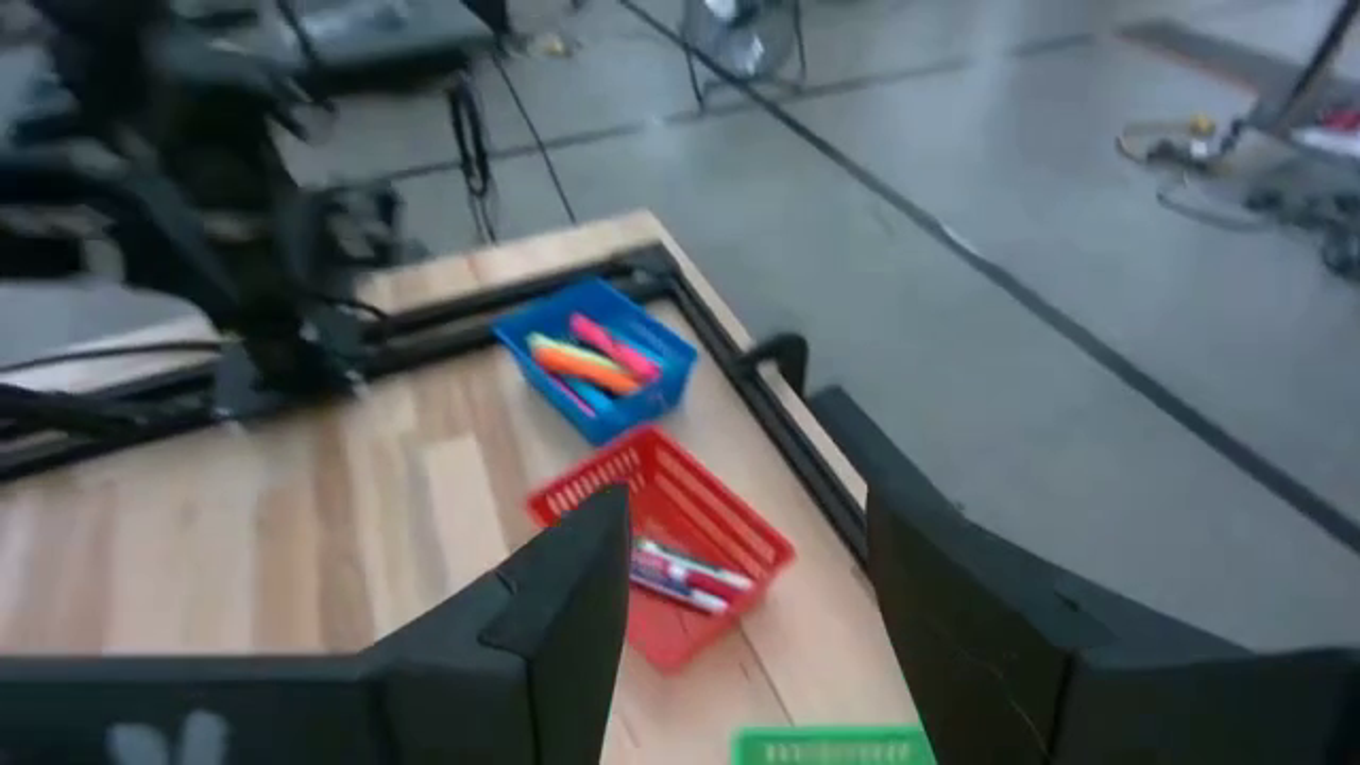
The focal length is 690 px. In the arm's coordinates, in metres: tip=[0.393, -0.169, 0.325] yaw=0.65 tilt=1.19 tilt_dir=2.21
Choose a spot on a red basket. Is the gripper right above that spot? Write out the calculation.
Red basket: pixel (687, 511)
Spot straight below the gripper: below the image
Offset right in the image ≈ 0.000 m
Offset up in the image ≈ 0.244 m
Image right, in the arm's axes = (cos(yaw), sin(yaw)) = (cos(0.65), sin(0.65)) = (0.796, 0.605)
Image up, in the arm's axes = (-sin(yaw), cos(yaw)) = (-0.605, 0.796)
Move = offset right × image right + offset up × image up = 0.000 × (0.796, 0.605) + 0.244 × (-0.605, 0.796) = (-0.148, 0.194) m
New position = tip + move = (0.393, -0.169) + (-0.148, 0.194) = (0.245, 0.025) m
Distance to move = √((-0.148)² + 0.194²) = 0.244 m
Lined up (within 0.02 m)? 0.244 ≥ 0.02, so no
